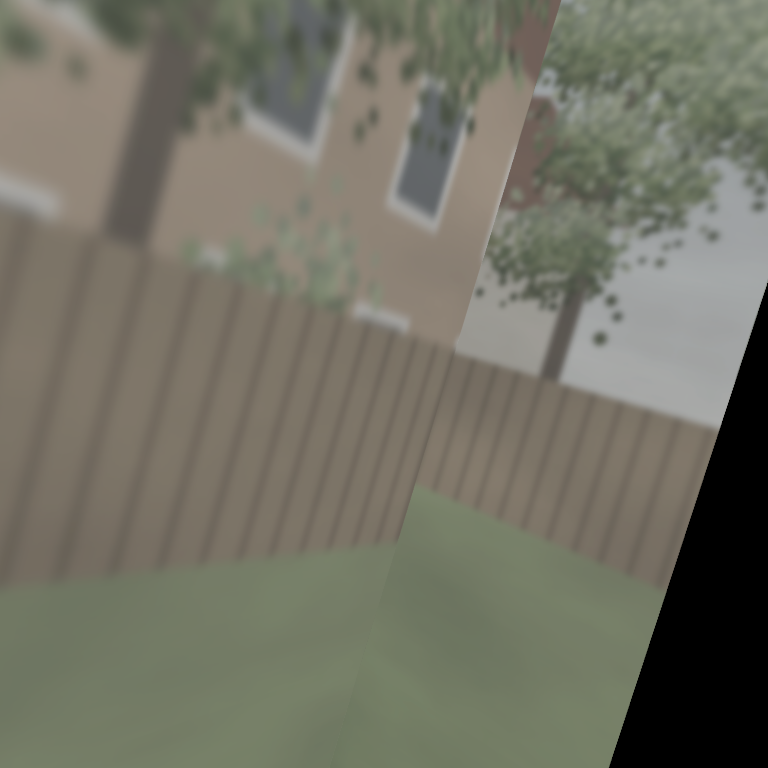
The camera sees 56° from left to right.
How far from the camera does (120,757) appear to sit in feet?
3.818

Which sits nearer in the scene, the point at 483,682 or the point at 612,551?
the point at 612,551

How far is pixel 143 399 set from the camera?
1.012 metres

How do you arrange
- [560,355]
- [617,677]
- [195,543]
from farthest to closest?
[560,355] → [617,677] → [195,543]

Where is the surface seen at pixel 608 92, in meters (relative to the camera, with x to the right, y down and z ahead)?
(0.693, -0.900, 2.231)

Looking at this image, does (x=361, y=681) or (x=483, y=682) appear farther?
(x=361, y=681)

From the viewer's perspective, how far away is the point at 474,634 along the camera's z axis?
227.4 cm

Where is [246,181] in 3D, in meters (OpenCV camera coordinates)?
(-0.200, -0.295, 1.051)

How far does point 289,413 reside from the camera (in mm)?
1261

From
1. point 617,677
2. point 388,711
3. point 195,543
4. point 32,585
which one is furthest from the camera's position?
point 388,711

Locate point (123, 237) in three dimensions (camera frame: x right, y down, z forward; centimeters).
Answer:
(-33.2, -18.7, 92.1)

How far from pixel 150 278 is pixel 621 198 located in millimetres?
1634

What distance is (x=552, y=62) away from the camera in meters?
2.351

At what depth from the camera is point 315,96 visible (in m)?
1.111

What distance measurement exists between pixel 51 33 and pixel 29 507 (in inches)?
22.14

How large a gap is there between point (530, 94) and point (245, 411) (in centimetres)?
98.1

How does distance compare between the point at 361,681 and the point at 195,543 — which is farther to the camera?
the point at 361,681

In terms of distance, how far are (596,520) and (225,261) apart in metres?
1.463

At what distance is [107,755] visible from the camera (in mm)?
1140

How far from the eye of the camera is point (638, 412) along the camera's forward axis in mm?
2069

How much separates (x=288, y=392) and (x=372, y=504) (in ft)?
1.361

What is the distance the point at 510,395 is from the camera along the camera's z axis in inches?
90.51

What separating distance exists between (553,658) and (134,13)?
1949 millimetres
